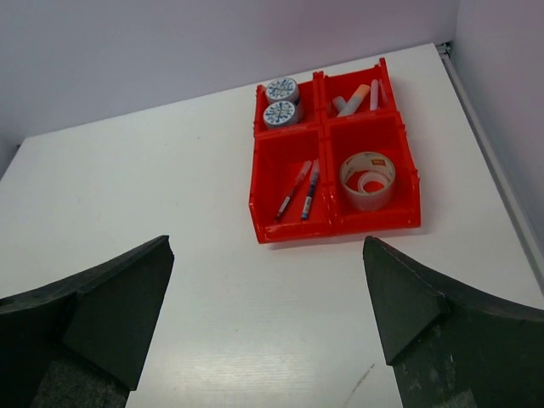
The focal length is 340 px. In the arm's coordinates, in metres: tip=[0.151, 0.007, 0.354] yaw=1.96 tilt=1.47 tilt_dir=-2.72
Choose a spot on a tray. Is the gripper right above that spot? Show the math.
Tray: at (336, 227)
Going straight down, the gripper lands at: (354, 361)
Gap right in the image ≈ -0.003 m
Gap up in the image ≈ 0.175 m
Image right, in the arm's axes = (cos(yaw), sin(yaw)) = (cos(1.96), sin(1.96)) = (-0.379, 0.925)
Image up, in the arm's axes = (-sin(yaw), cos(yaw)) = (-0.925, -0.379)
Move = gap right × image right + gap up × image up = -0.003 × (-0.379, 0.925) + 0.175 × (-0.925, -0.379) = (-0.161, -0.069) m
New position = tip + move = (0.151, 0.007) + (-0.161, -0.069) = (-0.010, -0.062) m
Distance to move = √((-0.161)² + (-0.069)²) = 0.175 m
Lined up (within 0.02 m)? 0.175 ≥ 0.02, so no
